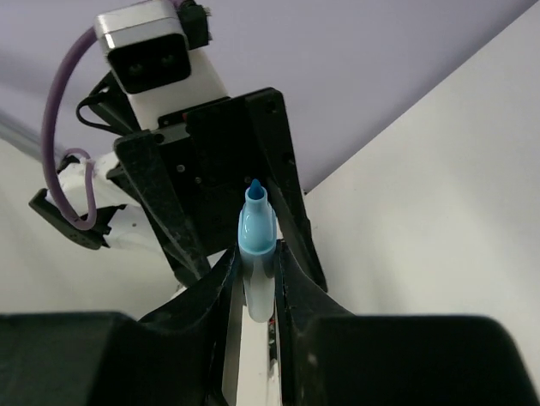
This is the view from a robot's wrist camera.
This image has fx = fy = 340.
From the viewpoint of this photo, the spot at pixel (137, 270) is 105.2 cm away.
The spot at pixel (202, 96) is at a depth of 21.1 cm.
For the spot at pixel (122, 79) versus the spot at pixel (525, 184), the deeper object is the spot at pixel (525, 184).
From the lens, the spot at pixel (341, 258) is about 55.5 cm away.
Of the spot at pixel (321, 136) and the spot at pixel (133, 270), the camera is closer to the spot at pixel (321, 136).
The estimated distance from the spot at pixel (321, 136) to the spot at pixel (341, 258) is 27.4 cm.
